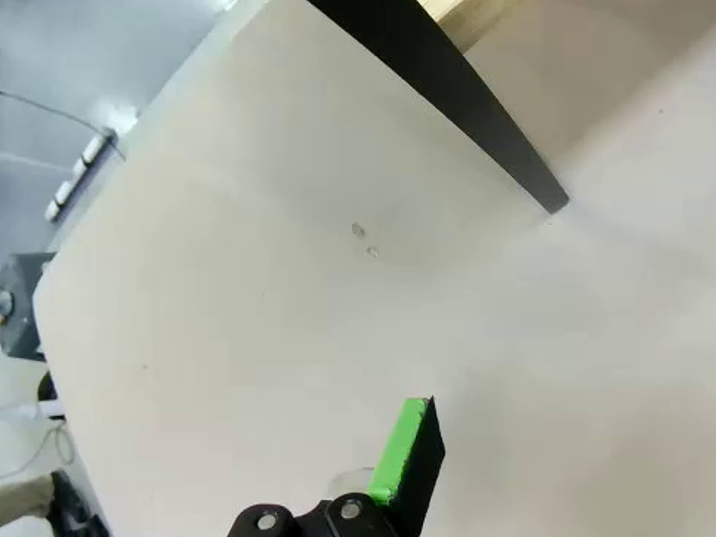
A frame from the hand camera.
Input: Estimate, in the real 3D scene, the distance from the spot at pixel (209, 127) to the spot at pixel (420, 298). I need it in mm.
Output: around 135 millimeters
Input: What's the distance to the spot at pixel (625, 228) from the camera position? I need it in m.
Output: around 0.220 meters
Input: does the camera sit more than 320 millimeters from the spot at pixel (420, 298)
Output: no
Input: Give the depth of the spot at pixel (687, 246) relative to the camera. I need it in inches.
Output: around 8.4 inches
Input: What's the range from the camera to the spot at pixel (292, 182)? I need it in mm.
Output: around 247 millimeters
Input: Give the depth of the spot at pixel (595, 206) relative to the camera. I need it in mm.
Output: around 224 millimeters
